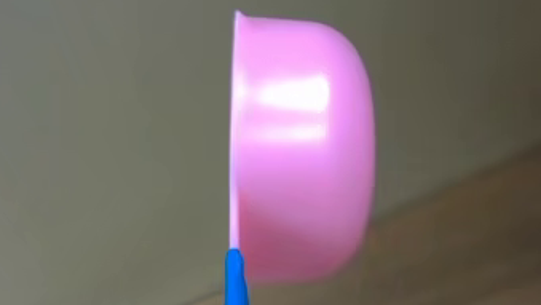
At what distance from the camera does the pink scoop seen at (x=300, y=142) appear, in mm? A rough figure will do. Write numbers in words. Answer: one hundred seven millimetres
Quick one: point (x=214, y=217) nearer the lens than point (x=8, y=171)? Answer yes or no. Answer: no
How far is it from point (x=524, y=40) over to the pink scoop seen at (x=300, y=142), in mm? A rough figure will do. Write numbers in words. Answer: four hundred thirty-four millimetres
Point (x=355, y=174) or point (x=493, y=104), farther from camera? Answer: point (x=493, y=104)
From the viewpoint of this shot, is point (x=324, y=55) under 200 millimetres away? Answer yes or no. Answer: yes
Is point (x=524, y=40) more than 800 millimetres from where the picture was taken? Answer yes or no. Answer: no
